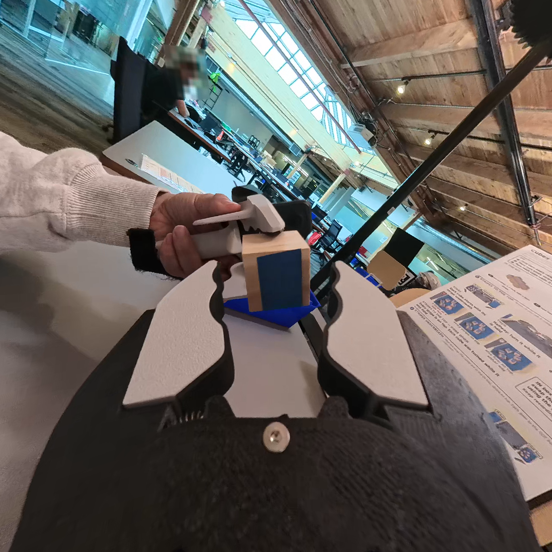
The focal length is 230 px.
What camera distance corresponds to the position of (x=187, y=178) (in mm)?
967

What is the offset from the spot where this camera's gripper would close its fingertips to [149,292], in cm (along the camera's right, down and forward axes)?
(-20.7, 3.5, 23.4)

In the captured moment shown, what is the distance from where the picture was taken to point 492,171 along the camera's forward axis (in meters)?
4.093

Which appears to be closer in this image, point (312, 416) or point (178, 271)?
point (178, 271)

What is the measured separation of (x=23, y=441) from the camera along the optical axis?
7.02 inches

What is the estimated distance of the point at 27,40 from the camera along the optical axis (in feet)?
11.471

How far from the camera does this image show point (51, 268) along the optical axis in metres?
0.300

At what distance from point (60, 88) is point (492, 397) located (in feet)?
15.965

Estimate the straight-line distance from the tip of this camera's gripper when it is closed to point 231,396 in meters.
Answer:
0.268

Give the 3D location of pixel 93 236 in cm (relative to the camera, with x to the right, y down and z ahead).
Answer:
(-18.2, -3.9, 23.2)

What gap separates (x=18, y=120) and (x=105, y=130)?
123.4 cm

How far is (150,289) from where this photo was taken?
38.5 centimetres

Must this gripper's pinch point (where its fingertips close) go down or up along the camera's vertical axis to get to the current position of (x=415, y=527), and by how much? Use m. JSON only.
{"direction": "down", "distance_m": 0.050}

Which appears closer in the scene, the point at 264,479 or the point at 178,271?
the point at 264,479

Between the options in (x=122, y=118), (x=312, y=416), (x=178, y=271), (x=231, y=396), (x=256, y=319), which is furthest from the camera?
(x=122, y=118)

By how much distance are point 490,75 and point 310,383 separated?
3560mm

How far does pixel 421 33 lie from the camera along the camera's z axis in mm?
3001

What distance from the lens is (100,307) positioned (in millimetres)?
304

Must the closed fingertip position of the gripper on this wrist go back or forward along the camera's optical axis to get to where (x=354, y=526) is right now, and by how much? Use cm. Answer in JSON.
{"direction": "back", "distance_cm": 10.6}

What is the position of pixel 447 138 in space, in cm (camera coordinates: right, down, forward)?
(60.6, -48.7, 81.7)

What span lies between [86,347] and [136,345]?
251 mm

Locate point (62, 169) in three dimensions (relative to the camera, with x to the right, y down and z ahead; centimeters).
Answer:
(-19.8, -9.8, 21.4)

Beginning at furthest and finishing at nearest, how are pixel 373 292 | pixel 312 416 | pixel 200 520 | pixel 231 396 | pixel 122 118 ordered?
pixel 122 118 > pixel 312 416 > pixel 231 396 > pixel 373 292 > pixel 200 520

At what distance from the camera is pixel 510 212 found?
4.677m

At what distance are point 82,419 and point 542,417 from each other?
49.4cm

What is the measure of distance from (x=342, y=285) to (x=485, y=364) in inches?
16.39

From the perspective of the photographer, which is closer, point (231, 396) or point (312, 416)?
point (231, 396)
